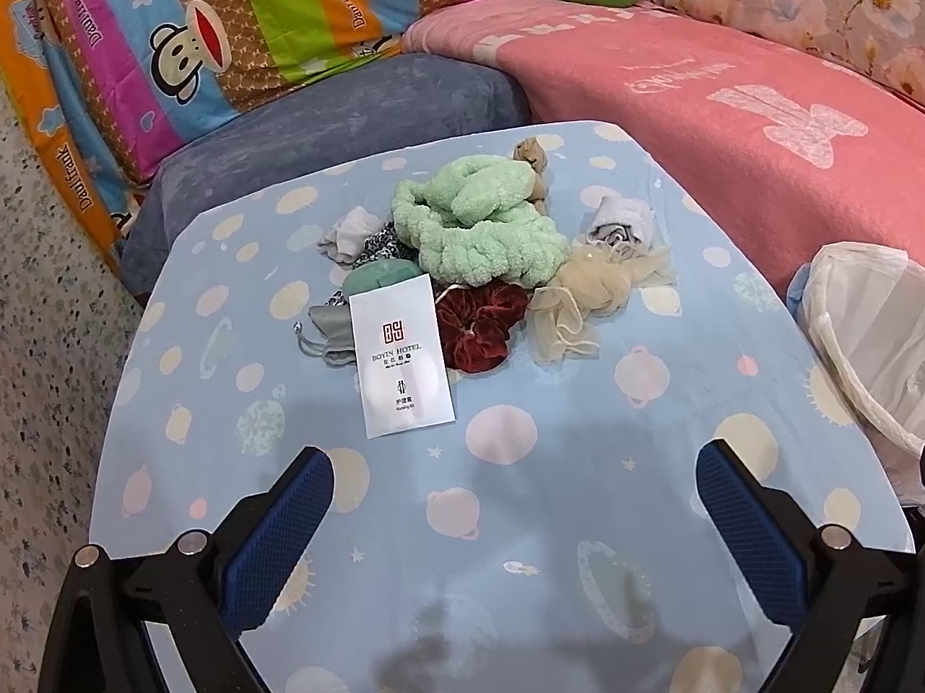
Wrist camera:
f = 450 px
To pick up the red scrunchie, how wide is it across? about 2.4 inches
